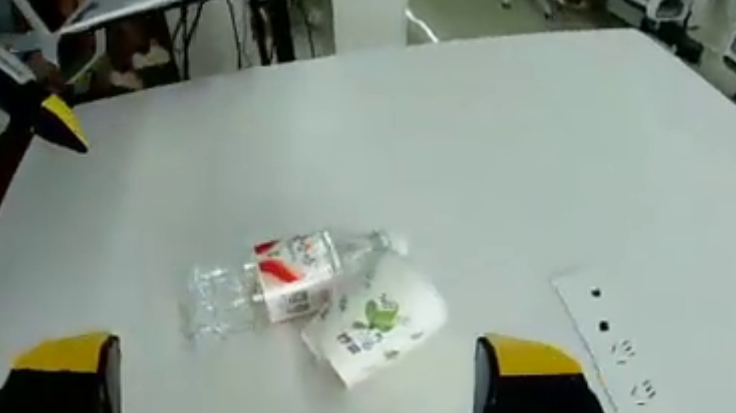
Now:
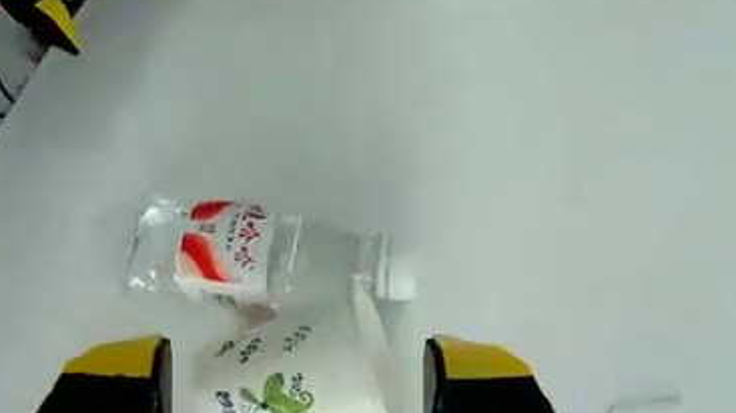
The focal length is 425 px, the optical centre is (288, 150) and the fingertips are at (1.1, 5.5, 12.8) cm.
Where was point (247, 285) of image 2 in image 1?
[316, 277]
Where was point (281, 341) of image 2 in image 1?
[361, 286]
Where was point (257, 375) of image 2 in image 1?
[358, 310]
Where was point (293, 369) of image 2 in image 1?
[378, 292]
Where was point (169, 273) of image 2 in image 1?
[249, 300]
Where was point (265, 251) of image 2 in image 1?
[320, 252]
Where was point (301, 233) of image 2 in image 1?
[333, 240]
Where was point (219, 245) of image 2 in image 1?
[288, 260]
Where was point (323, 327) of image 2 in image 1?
[382, 265]
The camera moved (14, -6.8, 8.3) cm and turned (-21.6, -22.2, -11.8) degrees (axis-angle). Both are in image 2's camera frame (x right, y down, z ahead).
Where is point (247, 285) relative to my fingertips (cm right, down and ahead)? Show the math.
In image 1: (316, 277)
Lens distortion: small
Corrected for the turn = (316, 277) rotated by (21.6, 22.2, 11.8) degrees = (478, 138)
Disparity in x = 478 − 247 = 231 px
Pixels from centre = 478 − 288 = 190 px
Depth = (focal length × move right − pixels from centre × move ahead) / disparity = (425 × 14 − 190 × 8.3) / 231 = (5950 − 1577) / 231 = 4373 / 231 = 18.9 cm
Right of the camera ≈ -1.9 cm
Down from the camera ≈ 6.3 cm
Offset = (right, down, depth) − fingertips = (-1.9, 6.3, 18.9) − (1.1, 5.5, 12.8) = (-3.0, 0.8, 6.1) cm
Between the fingers? no
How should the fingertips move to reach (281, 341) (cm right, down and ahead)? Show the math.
In image 1: (361, 286)
Lens distortion: small
Corrected for the turn = (361, 286) rotated by (21.6, 22.2, 11.8) degrees = (526, 159)
Disparity in x = 526 − 281 = 245 px
Pixels from centre = 526 − 288 = 238 px
Depth = (focal length × move right − pixels from centre × move ahead) / disparity = (425 × 14 − 238 × 8.3) / 245 = (5950 − 1975.4) / 245 = 3974.6 / 245 = 16.2 cm
Right of the camera ≈ -0.3 cm
Down from the camera ≈ 7.9 cm
Offset = (right, down, depth) − fingertips = (-0.3, 7.9, 16.2) − (1.1, 5.5, 12.8) = (-1.4, 2.4, 3.4) cm
Between the fingers? no
